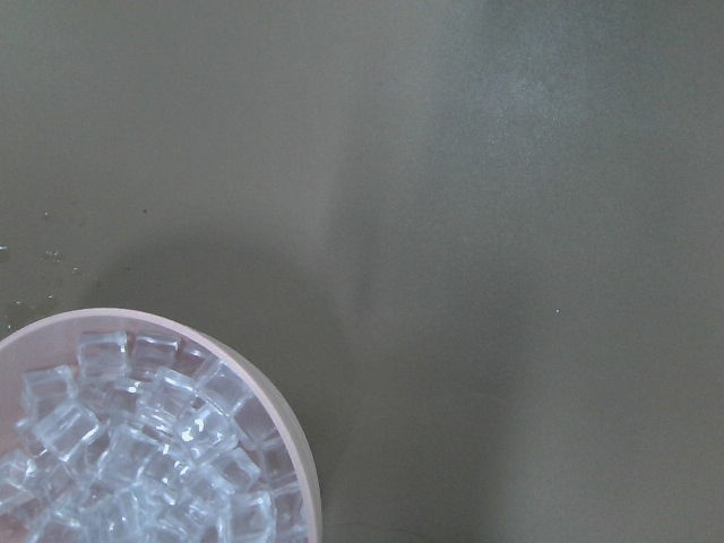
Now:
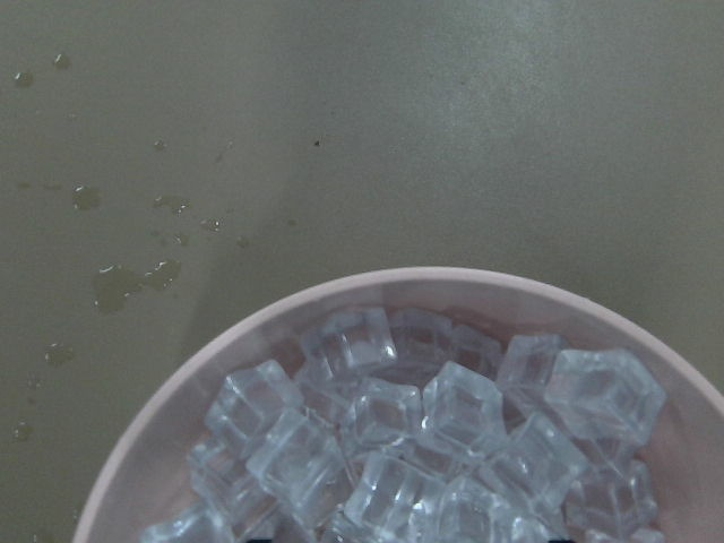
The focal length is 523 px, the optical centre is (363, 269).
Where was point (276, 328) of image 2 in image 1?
[42, 345]
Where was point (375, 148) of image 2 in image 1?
[181, 213]
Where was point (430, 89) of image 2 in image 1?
[220, 169]
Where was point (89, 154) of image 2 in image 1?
[3, 225]
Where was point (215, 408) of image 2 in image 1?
[21, 395]
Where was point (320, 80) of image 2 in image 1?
[147, 166]
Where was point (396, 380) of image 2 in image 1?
[132, 379]
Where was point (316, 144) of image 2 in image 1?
[144, 211]
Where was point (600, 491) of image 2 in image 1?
[254, 454]
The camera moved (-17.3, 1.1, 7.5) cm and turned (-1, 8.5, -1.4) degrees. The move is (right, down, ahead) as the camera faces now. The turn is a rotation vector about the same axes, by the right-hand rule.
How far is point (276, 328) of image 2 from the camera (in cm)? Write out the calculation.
Same point in image 1: (42, 345)
Lens distortion: small
Corrected for the turn = (42, 345) rotated by (1, -8.5, 1.4) degrees = (-77, 334)
Parallax in x = -77 − 276 = -353 px
Pixels from centre = -77 − 363 = -440 px
Depth = (focal length × move right − pixels from centre × move ahead) / parallax = (523 × (-17.3) − (-440) × 7.5) / (-353) = (-9047.9 − (-3300)) / (-353) = -5747.9 / (-353) = 16.3 cm
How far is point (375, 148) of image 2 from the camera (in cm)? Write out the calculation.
Same point in image 1: (181, 213)
Lens distortion: small
Corrected for the turn = (181, 213) rotated by (1, -8.5, 1.4) degrees = (90, 194)
Parallax in x = 90 − 375 = -285 px
Pixels from centre = 90 − 363 = -273 px
Depth = (focal length × move right − pixels from centre × move ahead) / parallax = (523 × (-17.3) − (-273) × 7.5) / (-285) = (-9047.9 − (-2047.5)) / (-285) = -7000.4 / (-285) = 24.6 cm
